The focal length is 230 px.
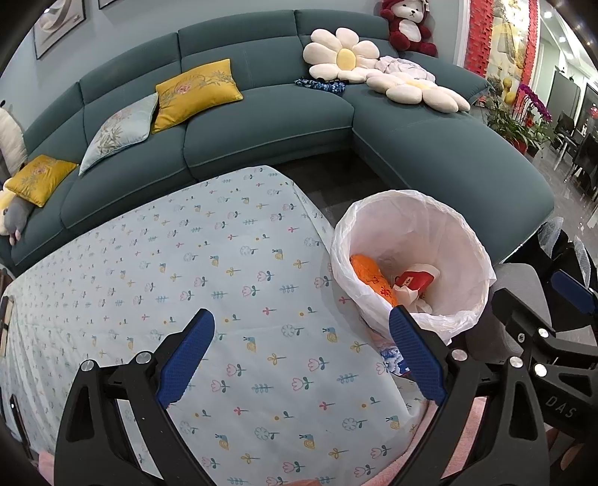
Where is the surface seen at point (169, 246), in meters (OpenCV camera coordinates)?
(-0.227, 0.005, 0.357)

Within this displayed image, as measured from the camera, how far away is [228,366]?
0.785 ft

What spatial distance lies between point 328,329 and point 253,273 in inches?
5.10

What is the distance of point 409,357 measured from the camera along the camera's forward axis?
85 millimetres

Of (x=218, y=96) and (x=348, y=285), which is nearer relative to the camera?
(x=348, y=285)

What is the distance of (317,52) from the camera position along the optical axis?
970mm

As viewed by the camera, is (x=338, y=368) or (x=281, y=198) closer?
(x=338, y=368)

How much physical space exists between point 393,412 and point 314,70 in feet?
4.633

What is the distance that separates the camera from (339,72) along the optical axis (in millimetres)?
1027

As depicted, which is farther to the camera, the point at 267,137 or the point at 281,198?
the point at 267,137

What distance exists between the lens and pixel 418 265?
17.10 inches

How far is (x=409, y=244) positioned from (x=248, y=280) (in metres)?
0.323

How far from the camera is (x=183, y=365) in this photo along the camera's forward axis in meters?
0.075

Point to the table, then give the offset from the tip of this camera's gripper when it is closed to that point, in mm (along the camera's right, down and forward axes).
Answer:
(187, 284), offset (-167, 27, 179)

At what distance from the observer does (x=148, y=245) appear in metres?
0.362

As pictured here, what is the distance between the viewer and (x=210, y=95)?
2.560 ft

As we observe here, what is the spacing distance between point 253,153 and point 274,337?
72.2 centimetres

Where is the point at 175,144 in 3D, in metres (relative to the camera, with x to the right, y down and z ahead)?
(-0.481, -0.381, 0.735)
